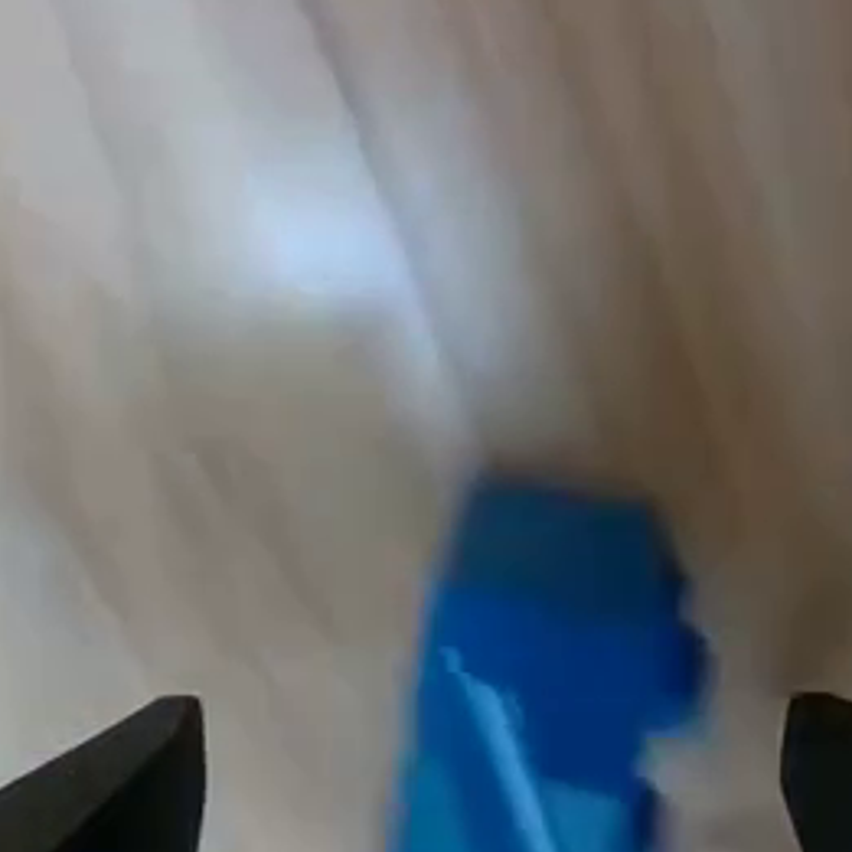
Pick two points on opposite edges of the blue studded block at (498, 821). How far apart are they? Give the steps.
True size ≈ 2.5 cm
Opposite edges: (400, 804), (654, 848)
Apparent size = √((654 - 400)² + (848 - 804)²) = 258 px
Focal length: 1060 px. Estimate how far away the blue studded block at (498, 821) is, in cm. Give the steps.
Distance from the camera = focal length × true size / apparent size = 1060 × 2.5 / 258 = 10.3 cm
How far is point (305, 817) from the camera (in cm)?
13.0
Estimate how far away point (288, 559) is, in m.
0.12
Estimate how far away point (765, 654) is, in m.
0.11
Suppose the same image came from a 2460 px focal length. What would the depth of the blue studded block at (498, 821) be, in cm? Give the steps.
Distance from the camera = focal length × true size / apparent size = 2460 × 2.5 / 258 = 23.8 cm
